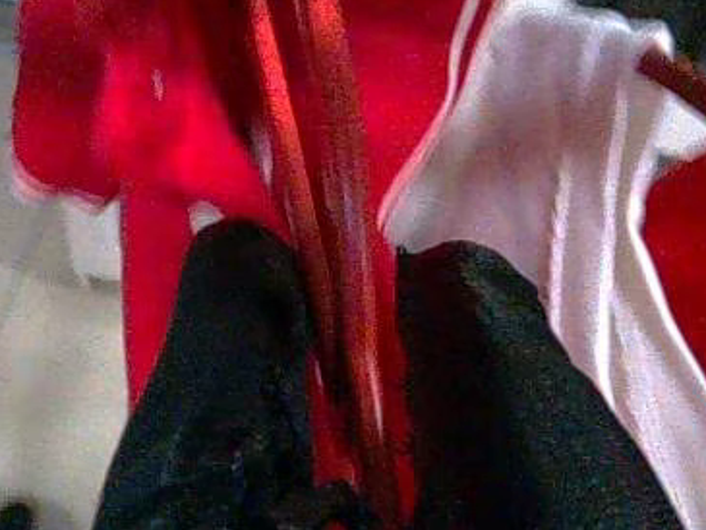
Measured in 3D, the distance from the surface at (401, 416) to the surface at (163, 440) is one inch.
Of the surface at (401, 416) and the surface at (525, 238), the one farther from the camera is the surface at (525, 238).
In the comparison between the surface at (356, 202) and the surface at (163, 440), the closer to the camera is the surface at (163, 440).
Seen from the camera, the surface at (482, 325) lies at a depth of three inches.
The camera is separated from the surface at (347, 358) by three inches.
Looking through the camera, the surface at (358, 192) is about three inches away.
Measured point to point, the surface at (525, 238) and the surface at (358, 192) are six inches apart.
